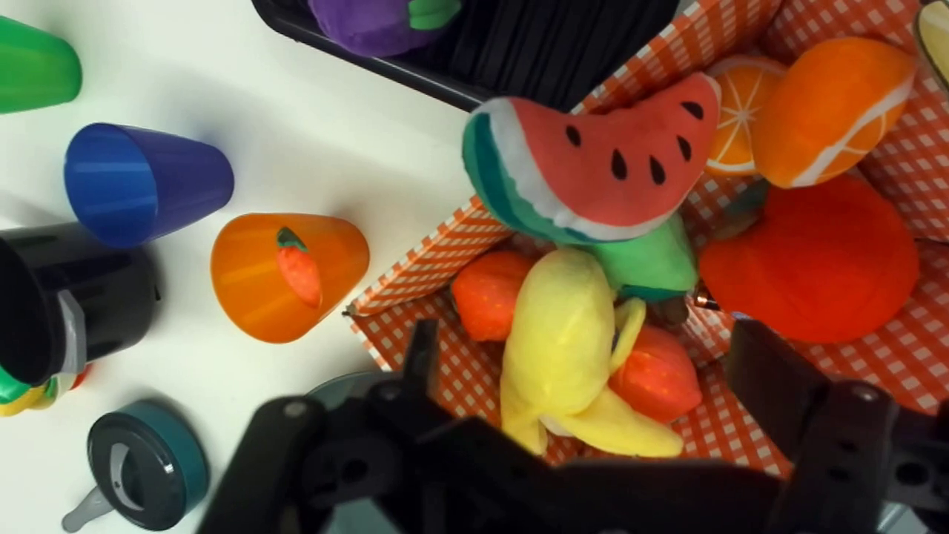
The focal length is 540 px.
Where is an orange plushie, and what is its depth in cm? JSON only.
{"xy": [830, 111], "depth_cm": 20.1}
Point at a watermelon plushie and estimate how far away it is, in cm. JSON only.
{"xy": [615, 159], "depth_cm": 18.8}
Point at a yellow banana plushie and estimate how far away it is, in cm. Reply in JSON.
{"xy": [560, 337], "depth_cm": 25.4}
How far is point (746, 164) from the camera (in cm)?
25.4
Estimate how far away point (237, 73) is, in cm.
38.6
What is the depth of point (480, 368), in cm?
32.3
